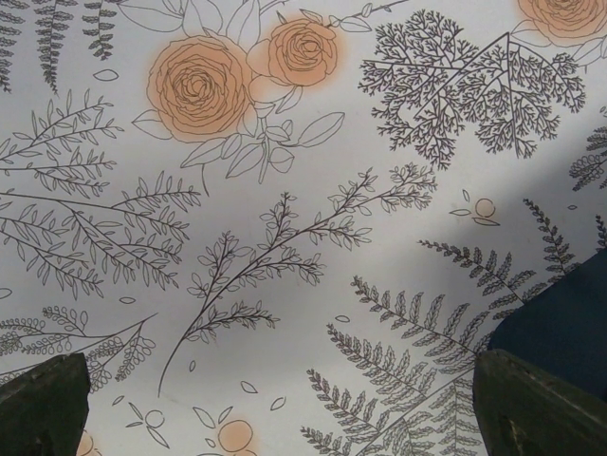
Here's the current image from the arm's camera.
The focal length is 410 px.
| estimated depth of the spot at (497, 82) | 16.2 centimetres |
| the spot at (495, 184) vs the spot at (539, 380) closest | the spot at (539, 380) |
| the spot at (224, 271) distance from viewpoint | 15.0 centimetres |
| the spot at (221, 410) camera distance | 14.8 centimetres |
| the spot at (319, 361) depth | 15.2 centimetres |
